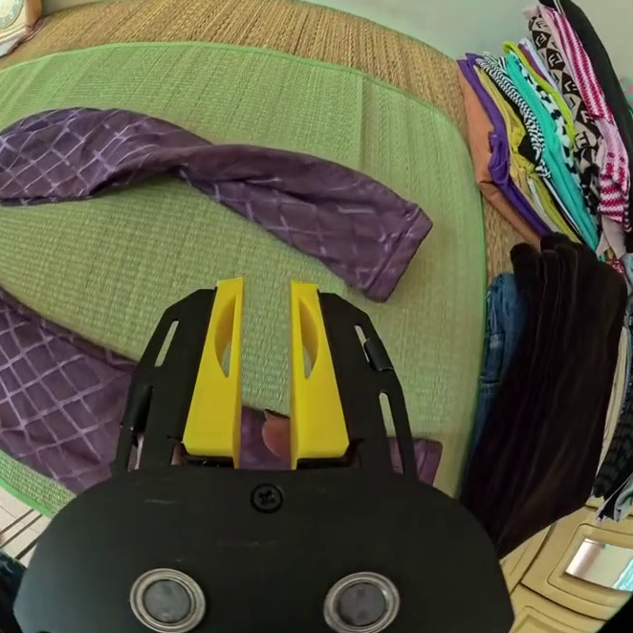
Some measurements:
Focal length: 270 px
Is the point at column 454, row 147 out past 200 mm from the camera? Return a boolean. true
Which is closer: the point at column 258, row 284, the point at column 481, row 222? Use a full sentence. Looking at the point at column 258, row 284 and the point at column 481, row 222, what sits nearer the lens is the point at column 258, row 284.
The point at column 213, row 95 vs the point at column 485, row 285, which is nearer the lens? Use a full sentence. The point at column 213, row 95 and the point at column 485, row 285 differ in depth, and the closer of them is the point at column 213, row 95.
